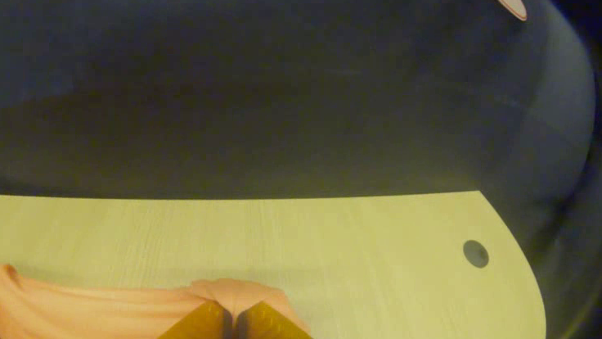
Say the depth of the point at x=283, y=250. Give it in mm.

303

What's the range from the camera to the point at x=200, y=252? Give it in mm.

275

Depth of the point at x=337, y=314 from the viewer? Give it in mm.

235

